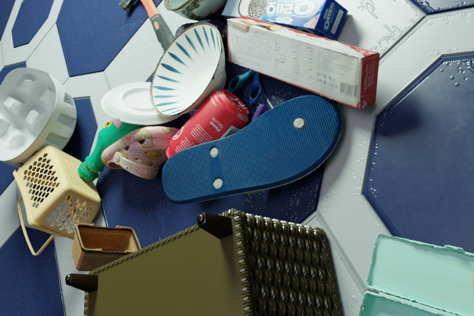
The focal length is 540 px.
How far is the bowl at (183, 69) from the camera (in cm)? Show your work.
Edge pixels: (189, 27), (189, 112)
Actual size parallel to the image plane ≈ 14.9 cm
Size in the image = 112 − 27 = 85 px
Depth = focal length × actual size ÷ size in the image = 540 × 14.9 ÷ 85 = 94.7 cm
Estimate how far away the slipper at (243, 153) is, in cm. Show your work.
Edge pixels: (168, 197), (341, 114)
Actual size parallel to the image plane ≈ 28.6 cm
Size in the image = √((341 − 168)² + (197 − 114)²) = 192 px
Depth = focal length × actual size ÷ size in the image = 540 × 28.6 ÷ 192 = 80.4 cm
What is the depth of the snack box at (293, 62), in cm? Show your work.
Edge pixels: (227, 39), (377, 83)
Actual size parallel to the image plane ≈ 23.0 cm
Size in the image = √((377 − 227)² + (83 − 39)²) = 156 px
Depth = focal length × actual size ÷ size in the image = 540 × 23.0 ÷ 156 = 79.6 cm
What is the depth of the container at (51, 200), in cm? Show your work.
Edge pixels: (31, 157), (72, 239)
Actual size parallel to the image plane ≈ 18.8 cm
Size in the image = √((72 − 31)² + (239 − 157)²) = 92 px
Depth = focal length × actual size ÷ size in the image = 540 × 18.8 ÷ 92 = 110.3 cm
